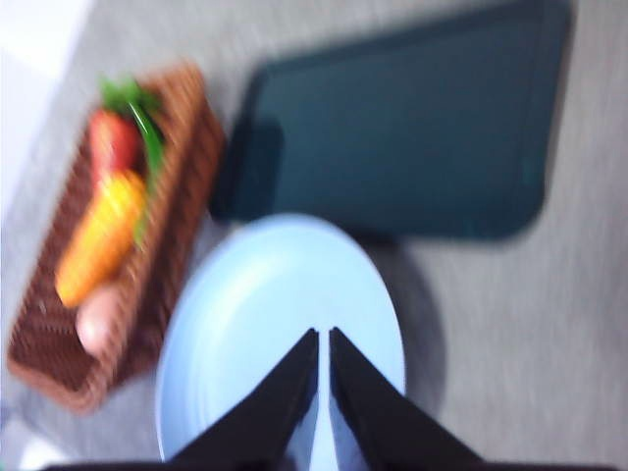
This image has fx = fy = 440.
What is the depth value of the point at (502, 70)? 238 millimeters
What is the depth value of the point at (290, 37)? 359 millimeters
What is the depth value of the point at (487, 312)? 215 millimeters
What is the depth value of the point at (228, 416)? 77 millimeters
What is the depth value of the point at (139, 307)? 334 millimeters
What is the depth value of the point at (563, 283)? 198 millimeters
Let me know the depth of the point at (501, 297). 213 millimeters
